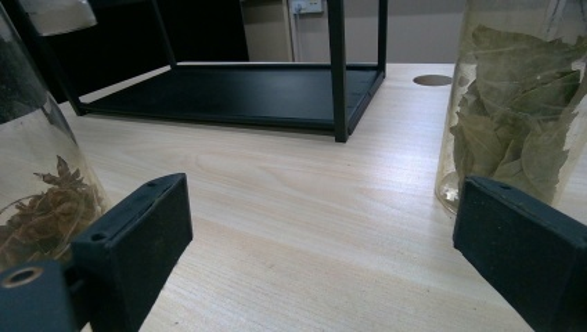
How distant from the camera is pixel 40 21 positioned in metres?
0.30

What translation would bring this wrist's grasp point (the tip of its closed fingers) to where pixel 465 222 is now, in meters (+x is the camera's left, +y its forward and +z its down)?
(-0.042, -0.024, 0.010)

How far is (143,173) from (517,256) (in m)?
0.27

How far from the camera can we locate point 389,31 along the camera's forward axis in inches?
58.66

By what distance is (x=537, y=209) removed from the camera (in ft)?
0.23

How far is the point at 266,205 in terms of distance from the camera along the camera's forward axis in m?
0.21

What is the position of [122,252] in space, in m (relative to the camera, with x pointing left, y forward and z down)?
(0.035, 0.062, 0.018)

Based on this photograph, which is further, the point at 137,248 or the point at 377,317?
the point at 377,317

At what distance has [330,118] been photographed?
307mm

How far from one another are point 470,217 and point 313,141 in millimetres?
202

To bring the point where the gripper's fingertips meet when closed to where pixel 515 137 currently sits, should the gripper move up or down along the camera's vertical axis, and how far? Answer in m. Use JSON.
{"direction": "up", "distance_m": 0.020}

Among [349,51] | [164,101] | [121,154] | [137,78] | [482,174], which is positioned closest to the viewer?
[482,174]

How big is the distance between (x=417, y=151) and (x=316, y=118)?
108 millimetres

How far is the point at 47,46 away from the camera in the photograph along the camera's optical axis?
1.247 ft

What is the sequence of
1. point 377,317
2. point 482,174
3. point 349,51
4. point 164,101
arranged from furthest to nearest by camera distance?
point 349,51
point 164,101
point 482,174
point 377,317

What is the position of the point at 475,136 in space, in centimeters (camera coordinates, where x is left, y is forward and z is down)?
(-9.6, 15.8, -1.6)

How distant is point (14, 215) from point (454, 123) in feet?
0.73

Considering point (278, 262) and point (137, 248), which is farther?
point (278, 262)

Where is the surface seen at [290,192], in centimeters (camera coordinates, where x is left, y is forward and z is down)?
(0.2, 22.0, 2.0)

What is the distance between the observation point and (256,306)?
14.6 centimetres

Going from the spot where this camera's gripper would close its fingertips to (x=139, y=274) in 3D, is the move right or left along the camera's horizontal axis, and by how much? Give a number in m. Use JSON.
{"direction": "left", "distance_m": 0.044}

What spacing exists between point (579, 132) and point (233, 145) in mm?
247

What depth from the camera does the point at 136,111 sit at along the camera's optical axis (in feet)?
1.25

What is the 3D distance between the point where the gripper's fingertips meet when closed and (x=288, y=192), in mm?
109

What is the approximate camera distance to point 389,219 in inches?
7.35

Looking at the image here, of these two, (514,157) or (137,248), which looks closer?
(137,248)

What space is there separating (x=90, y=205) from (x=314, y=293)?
0.407ft
